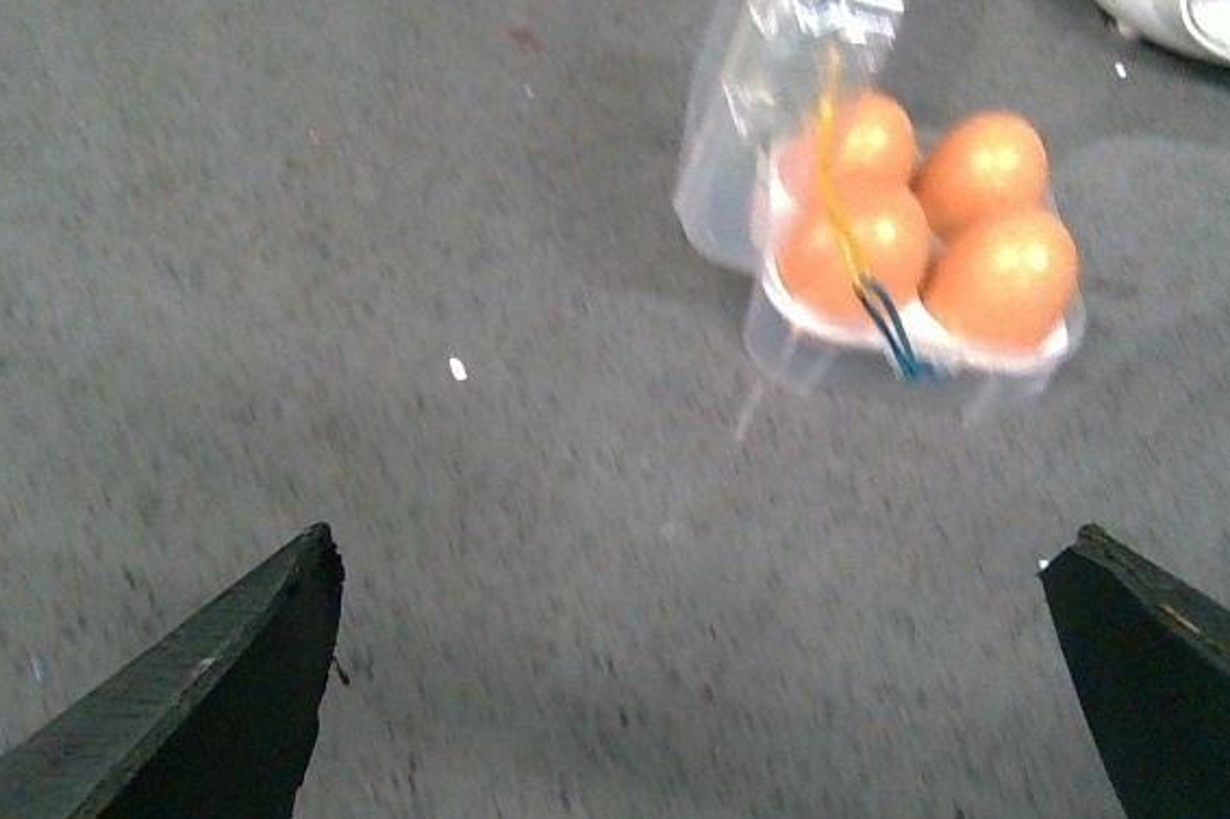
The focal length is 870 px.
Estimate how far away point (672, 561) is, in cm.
23.9
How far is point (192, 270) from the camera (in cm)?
27.9
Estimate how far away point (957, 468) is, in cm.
27.1
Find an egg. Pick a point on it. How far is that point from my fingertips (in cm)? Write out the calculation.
Where the fingertips would meet: at (691, 558), depth ≈ 10.2 cm
Egg: at (1000, 287), depth ≈ 24.9 cm
Forward = object depth - fingertip depth = 24.9 - 10.2 = 14.7 cm
Right of the fingertips ≈ 10.2 cm
Down from the fingertips ≈ -4.7 cm
Total distance = √(forward² + right² + down²) = √(14.7² + 10.2² + (-4.7)²) = 18.5 cm
